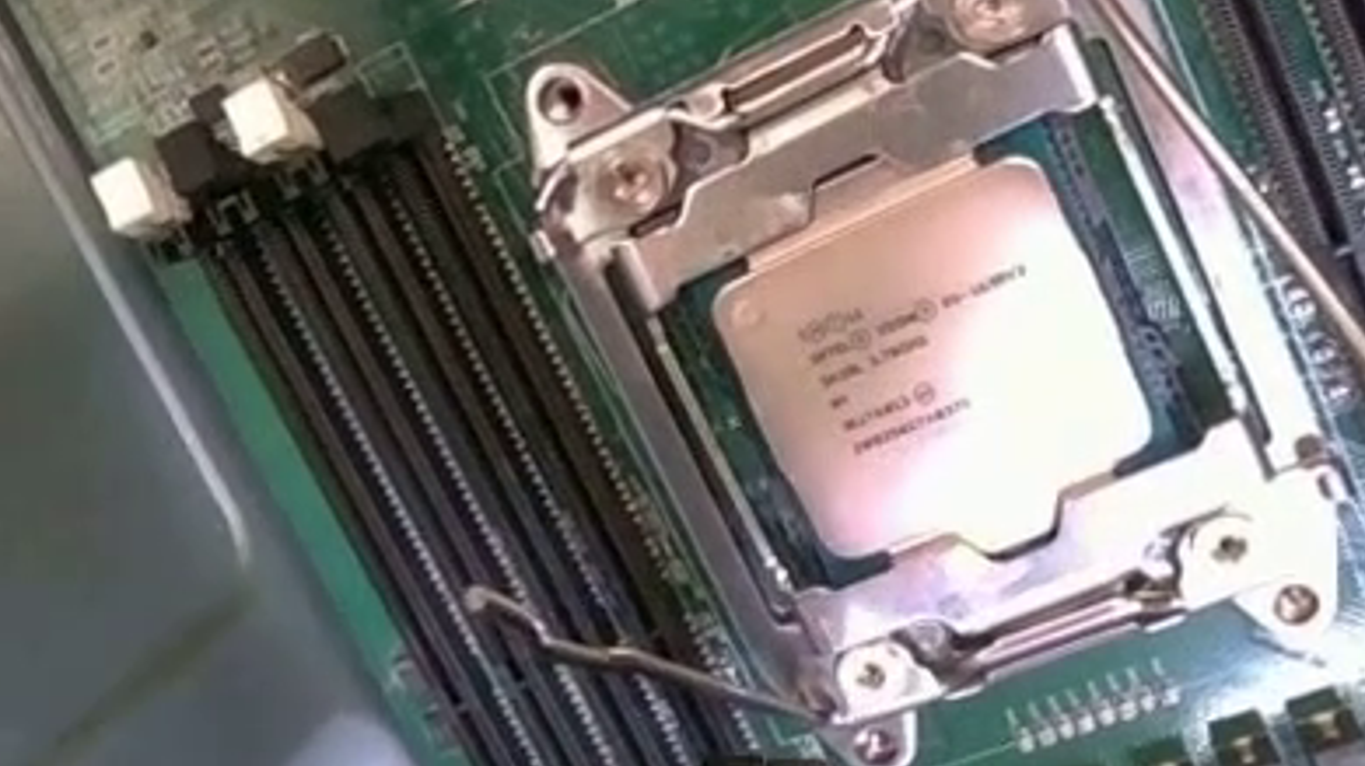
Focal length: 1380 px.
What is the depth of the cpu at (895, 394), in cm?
16.1
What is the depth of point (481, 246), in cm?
17.4
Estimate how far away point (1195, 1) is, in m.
0.154
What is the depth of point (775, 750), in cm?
19.0
